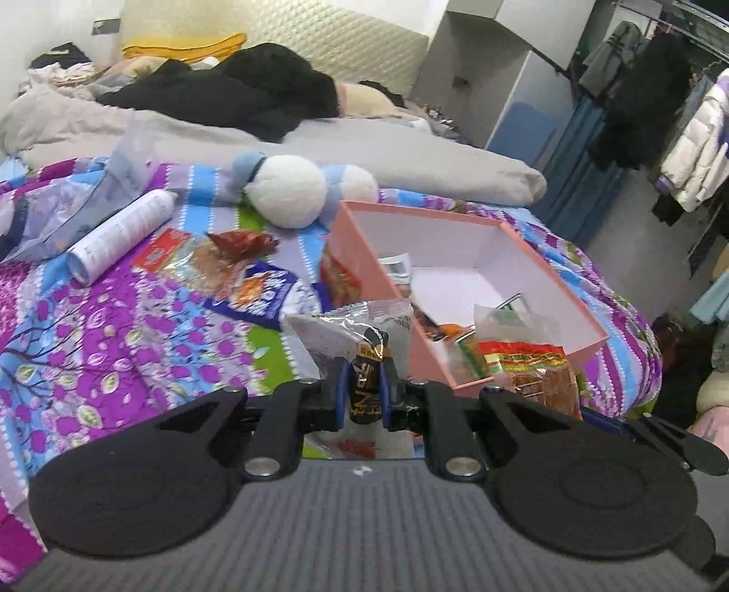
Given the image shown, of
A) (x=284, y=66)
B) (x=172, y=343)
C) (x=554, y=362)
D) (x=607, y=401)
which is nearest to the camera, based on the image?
(x=554, y=362)

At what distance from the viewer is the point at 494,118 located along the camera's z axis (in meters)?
1.904

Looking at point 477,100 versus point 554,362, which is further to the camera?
point 477,100

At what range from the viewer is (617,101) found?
105.5 cm

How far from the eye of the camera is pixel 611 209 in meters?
1.987

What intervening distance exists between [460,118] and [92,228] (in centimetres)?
235.8

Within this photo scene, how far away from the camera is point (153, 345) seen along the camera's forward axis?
1.035ft

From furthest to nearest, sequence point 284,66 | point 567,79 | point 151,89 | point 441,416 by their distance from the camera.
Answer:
point 567,79
point 284,66
point 151,89
point 441,416

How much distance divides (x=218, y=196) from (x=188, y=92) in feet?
1.110

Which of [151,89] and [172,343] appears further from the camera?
[151,89]

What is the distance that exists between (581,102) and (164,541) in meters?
2.900

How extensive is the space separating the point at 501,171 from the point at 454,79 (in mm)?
1424

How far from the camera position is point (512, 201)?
108.5 centimetres

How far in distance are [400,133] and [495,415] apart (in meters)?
1.091

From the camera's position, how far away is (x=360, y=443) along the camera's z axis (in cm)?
14.8

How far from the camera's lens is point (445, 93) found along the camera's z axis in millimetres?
2074

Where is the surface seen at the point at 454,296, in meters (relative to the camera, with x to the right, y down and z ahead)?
(0.157, 0.017, 0.583)

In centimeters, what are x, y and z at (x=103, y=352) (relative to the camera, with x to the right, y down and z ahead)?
(-28.8, 7.2, 28.9)

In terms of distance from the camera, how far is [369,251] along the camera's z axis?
39.0cm

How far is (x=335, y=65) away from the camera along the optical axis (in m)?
1.681

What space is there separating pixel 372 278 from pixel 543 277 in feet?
1.107

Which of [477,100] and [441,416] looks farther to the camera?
[477,100]

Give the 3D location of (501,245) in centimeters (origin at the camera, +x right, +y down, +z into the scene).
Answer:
(26.3, -7.9, 61.4)
